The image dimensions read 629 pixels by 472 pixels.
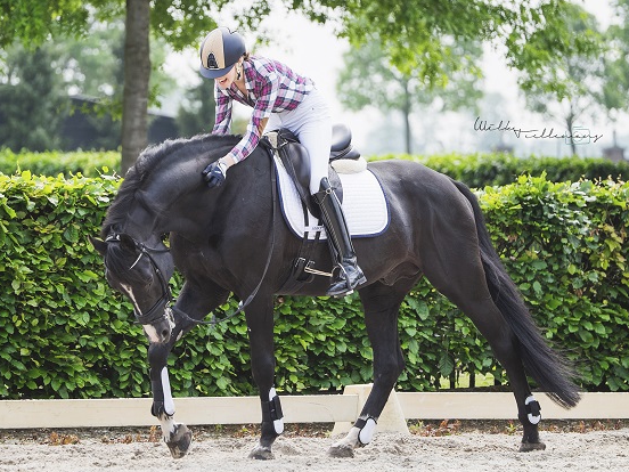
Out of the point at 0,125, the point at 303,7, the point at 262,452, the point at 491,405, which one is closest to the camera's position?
the point at 262,452

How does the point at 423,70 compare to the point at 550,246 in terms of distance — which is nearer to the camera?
the point at 550,246

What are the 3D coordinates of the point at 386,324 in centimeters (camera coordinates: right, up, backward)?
(47, -57, -1265)

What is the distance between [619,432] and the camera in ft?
45.4

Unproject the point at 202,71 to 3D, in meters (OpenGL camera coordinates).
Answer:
(-0.62, 0.91, -10.89)

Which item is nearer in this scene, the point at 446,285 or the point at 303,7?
the point at 446,285

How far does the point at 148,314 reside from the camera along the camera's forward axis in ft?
34.1

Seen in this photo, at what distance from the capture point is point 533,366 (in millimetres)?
12428

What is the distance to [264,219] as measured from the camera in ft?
35.8

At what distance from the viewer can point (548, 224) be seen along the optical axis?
15.5 metres

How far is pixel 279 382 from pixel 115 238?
195 inches

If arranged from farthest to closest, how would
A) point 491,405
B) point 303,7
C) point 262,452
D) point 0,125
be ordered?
point 0,125, point 303,7, point 491,405, point 262,452

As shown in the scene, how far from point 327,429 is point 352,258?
3936 millimetres

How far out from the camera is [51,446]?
1239 centimetres

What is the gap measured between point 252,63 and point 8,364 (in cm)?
370

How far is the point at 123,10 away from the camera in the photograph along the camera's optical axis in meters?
29.5

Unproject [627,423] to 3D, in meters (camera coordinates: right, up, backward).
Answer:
(2.50, -1.50, -15.72)

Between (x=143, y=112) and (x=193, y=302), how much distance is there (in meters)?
14.3

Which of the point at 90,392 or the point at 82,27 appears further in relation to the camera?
the point at 82,27

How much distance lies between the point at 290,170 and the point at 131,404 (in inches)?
87.6

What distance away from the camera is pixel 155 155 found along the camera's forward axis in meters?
10.6

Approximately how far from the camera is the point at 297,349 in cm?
1472

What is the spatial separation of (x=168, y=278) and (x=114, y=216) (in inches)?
20.3
